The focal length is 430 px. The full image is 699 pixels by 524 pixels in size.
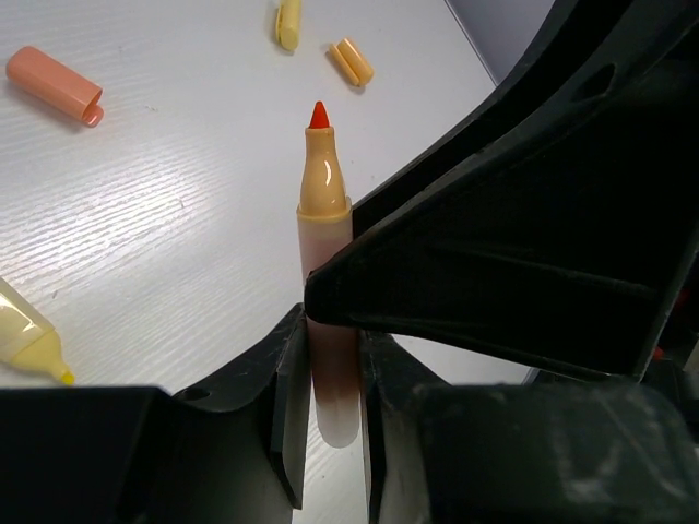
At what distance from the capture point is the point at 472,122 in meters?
0.118

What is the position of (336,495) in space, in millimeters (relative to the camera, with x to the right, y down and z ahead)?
(-10, 143, 267)

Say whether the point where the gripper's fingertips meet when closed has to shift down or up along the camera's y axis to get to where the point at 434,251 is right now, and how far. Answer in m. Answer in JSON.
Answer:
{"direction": "up", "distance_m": 0.020}

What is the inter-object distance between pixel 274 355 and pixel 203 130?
239mm

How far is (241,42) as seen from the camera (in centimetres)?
33.1

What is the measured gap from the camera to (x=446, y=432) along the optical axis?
0.033 meters

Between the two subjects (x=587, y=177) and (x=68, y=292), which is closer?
(x=587, y=177)

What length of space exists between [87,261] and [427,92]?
0.370 m

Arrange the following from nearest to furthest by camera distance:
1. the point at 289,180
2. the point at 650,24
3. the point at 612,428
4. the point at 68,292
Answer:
1. the point at 612,428
2. the point at 650,24
3. the point at 68,292
4. the point at 289,180

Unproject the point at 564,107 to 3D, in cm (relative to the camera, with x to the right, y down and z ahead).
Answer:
(4.1, -3.1, 8.3)

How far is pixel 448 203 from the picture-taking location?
96mm

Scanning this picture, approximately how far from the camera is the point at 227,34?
325mm

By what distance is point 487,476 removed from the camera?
0.100 feet

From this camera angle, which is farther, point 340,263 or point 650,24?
point 340,263

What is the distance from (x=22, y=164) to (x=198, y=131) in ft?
0.335

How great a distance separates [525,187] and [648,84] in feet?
0.088

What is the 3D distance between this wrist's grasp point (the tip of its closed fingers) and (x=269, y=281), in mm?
146

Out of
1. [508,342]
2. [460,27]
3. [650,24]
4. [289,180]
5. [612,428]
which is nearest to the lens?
[612,428]

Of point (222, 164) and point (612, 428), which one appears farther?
point (222, 164)

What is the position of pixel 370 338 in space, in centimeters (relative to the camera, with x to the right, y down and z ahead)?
(0.5, 1.8, 11.0)

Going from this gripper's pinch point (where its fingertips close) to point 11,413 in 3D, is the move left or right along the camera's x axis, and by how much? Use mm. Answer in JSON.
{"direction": "left", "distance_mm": 21}

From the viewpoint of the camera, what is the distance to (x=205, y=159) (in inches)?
11.22

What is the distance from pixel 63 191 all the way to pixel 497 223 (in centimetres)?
23.5

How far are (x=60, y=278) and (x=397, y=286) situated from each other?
196mm

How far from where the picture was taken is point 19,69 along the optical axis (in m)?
0.221

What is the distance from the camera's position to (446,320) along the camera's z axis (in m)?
0.108

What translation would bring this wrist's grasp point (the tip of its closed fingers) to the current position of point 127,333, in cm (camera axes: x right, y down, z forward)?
(-11.6, 1.9, 7.9)
